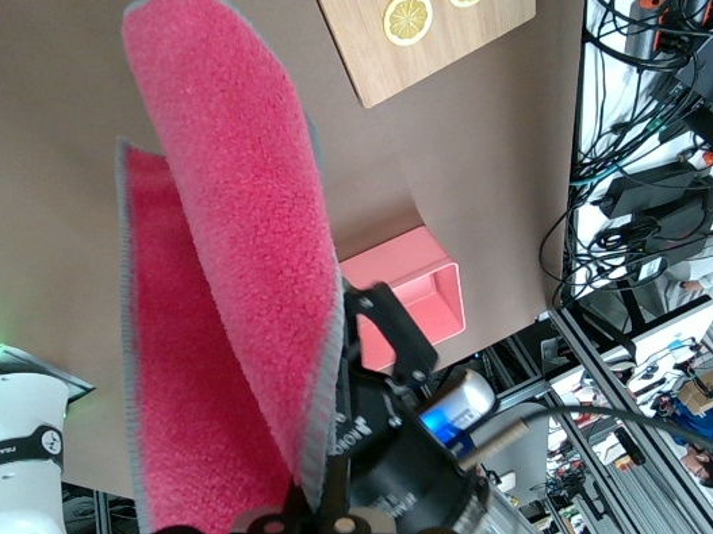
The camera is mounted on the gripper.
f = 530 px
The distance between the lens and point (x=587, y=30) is seventy-four centimetres.
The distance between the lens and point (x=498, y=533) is twenty-six centimetres.
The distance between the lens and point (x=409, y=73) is sixty-eight centimetres.
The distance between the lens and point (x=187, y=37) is nineteen centimetres.
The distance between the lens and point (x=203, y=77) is eighteen centimetres.
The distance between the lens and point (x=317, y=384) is fifteen centimetres.
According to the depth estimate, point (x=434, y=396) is thirty-one centimetres from the camera.
